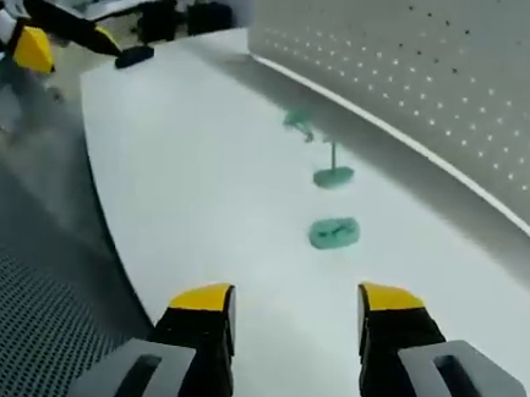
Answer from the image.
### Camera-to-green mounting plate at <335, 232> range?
21.8 cm.

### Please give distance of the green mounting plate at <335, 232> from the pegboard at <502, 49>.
26.7 cm.

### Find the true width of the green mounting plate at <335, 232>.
2.7 cm.

